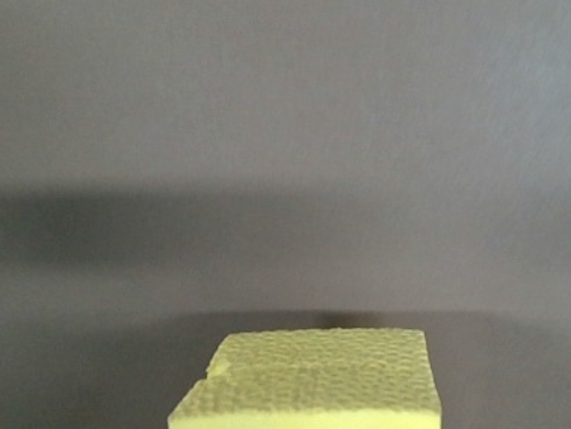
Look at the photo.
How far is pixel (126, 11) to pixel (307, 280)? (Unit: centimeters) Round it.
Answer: 12
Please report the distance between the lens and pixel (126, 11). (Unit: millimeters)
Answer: 220
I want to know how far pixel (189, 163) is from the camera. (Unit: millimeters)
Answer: 222
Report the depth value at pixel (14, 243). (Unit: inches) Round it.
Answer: 9
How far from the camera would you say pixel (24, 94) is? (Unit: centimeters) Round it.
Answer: 23
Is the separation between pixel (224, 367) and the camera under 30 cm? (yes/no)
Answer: yes
